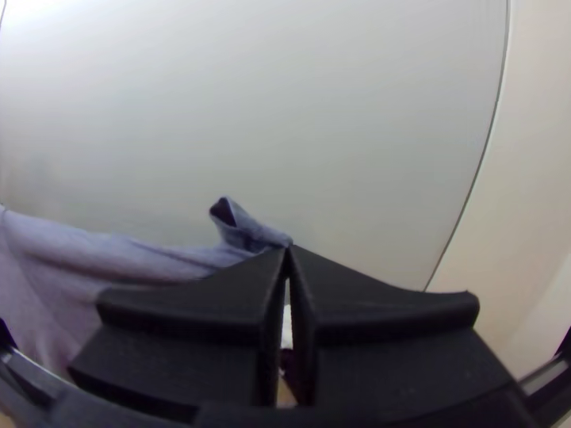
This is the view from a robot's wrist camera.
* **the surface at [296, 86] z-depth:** 57.4 centimeters
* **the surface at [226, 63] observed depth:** 54.8 centimeters
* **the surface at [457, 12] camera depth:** 45.0 centimeters
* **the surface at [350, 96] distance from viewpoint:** 58.1 centimeters
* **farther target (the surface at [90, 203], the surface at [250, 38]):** the surface at [90, 203]
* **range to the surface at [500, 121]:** 56.9 centimeters
